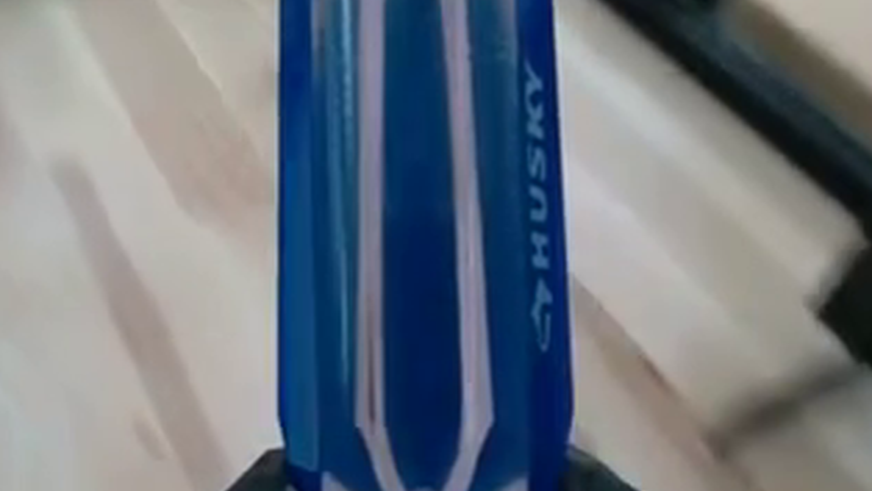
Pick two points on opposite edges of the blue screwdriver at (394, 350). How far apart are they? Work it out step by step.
Actual span ≈ 2.7 cm
Edge pixels: (280, 354), (569, 346)
Apparent span = √((569 − 280)² + (354 − 346)²) = 289 px
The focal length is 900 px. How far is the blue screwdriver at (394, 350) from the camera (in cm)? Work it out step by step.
Distance = focal length × actual span ÷ apparent span = 900 × 2.7 ÷ 289 = 8.4 cm
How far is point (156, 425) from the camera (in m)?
0.304
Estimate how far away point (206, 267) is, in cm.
35.2
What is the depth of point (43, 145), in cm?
39.1
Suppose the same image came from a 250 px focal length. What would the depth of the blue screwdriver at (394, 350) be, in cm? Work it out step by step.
Distance = focal length × actual span ÷ apparent span = 250 × 2.7 ÷ 289 = 2.3 cm
